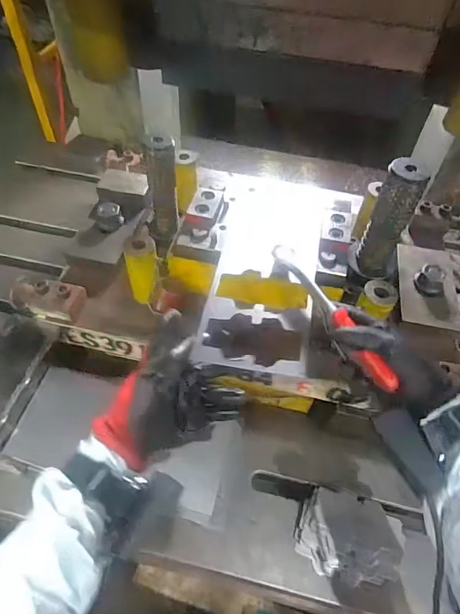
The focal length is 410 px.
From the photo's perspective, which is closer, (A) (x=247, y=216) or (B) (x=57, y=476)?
(B) (x=57, y=476)

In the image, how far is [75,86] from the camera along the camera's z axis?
3.116ft

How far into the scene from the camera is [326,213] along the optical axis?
0.573 metres

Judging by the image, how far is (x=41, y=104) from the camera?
113.6 cm

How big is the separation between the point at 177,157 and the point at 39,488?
1.597 feet

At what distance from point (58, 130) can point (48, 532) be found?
45.76 inches

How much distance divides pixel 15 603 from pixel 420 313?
1.771 ft

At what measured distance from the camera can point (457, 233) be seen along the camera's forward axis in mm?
689

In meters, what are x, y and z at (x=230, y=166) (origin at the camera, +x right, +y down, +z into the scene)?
(0.003, -0.462, 1.359)

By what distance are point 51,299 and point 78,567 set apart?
1.085ft

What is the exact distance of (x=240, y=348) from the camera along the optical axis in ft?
1.783

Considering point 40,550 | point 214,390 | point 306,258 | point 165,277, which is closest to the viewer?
point 40,550

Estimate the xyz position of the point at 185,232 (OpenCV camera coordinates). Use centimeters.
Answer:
(-5.8, -9.9, 54.8)

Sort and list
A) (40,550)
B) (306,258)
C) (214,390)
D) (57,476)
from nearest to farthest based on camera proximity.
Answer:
(40,550)
(57,476)
(214,390)
(306,258)

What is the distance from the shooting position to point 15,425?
499 mm

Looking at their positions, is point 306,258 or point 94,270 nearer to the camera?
point 306,258

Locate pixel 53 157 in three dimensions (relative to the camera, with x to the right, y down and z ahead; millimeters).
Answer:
(-491, -417, 1154)

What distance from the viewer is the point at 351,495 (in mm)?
541

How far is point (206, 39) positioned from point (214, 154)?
1.079 m

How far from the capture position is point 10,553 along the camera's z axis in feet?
0.987

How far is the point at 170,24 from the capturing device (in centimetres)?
33.9

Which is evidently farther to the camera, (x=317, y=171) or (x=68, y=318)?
(x=317, y=171)

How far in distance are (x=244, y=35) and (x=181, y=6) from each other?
54 millimetres
